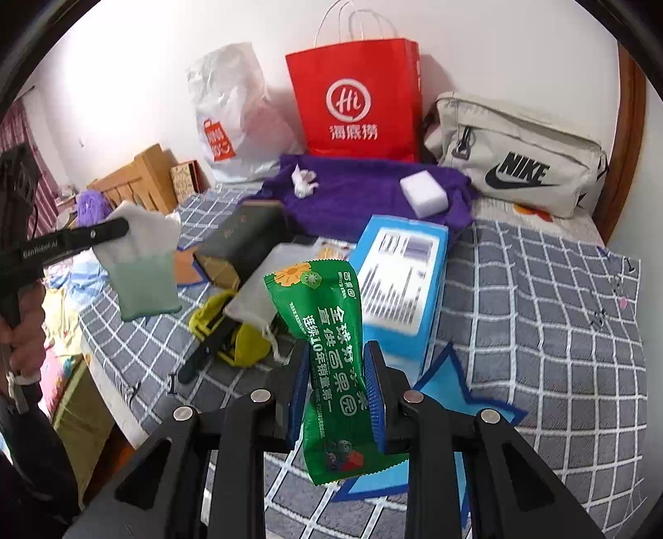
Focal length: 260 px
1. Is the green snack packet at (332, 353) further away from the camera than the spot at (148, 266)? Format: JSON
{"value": false}
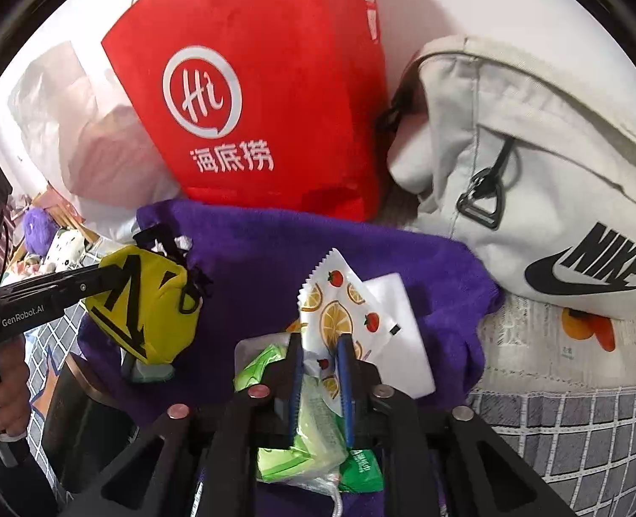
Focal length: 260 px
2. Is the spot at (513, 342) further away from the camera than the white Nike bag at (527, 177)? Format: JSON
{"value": true}
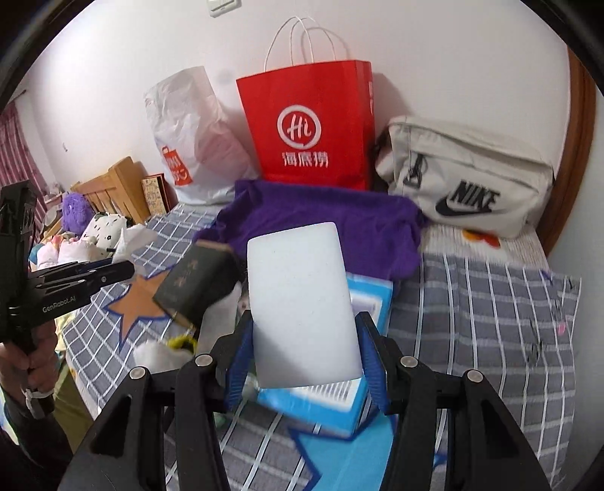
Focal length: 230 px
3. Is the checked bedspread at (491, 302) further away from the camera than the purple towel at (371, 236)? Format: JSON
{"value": false}
